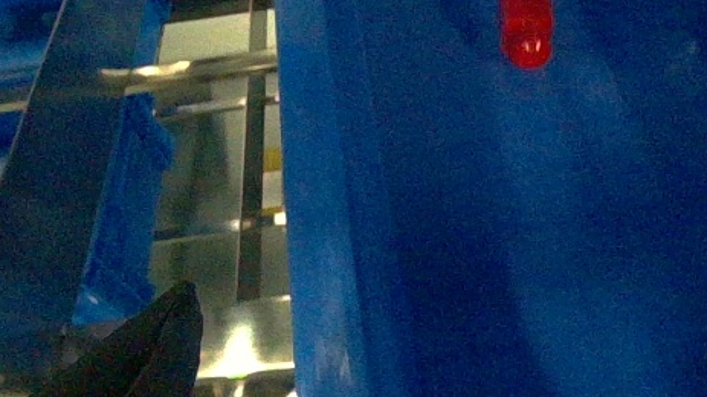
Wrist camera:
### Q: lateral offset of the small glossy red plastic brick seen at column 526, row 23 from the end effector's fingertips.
6.7 centimeters right.

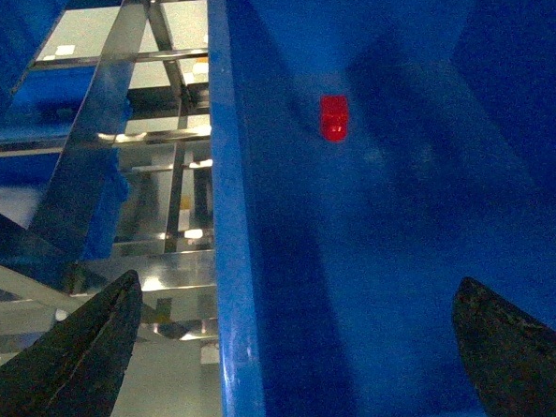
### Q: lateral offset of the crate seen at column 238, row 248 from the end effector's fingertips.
2.3 centimeters left.

